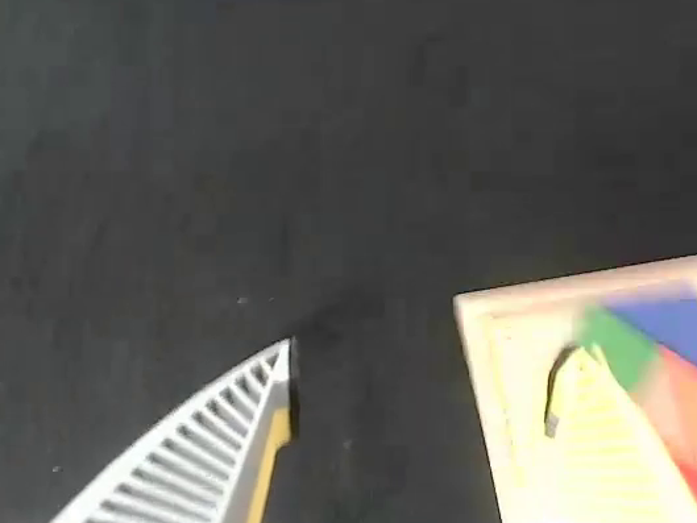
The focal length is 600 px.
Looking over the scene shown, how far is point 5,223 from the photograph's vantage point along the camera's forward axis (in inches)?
12.05

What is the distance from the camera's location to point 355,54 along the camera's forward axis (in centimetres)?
33.4

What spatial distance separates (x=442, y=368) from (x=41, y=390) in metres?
0.19

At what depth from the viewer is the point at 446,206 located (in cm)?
30.7

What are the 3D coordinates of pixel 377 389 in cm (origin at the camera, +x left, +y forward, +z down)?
(-1.4, 28.0, 6.0)

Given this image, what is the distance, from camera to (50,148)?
319 millimetres

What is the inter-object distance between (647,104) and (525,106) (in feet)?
0.21

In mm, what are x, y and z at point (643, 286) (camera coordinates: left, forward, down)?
(-141, 293, 12)

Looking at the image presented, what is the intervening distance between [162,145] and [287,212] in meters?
0.08

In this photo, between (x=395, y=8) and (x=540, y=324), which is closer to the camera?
(x=540, y=324)

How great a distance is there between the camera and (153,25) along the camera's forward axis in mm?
342

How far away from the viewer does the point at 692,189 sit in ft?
1.01

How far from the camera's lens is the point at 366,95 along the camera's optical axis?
1.071 ft

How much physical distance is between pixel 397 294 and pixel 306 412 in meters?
0.07

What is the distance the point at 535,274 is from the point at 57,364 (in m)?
0.23

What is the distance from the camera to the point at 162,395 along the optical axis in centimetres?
27.9

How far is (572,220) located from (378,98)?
4.69 inches

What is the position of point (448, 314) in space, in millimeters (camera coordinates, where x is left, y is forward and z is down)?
(-48, 290, 25)

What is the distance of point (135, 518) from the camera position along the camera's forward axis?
81 mm
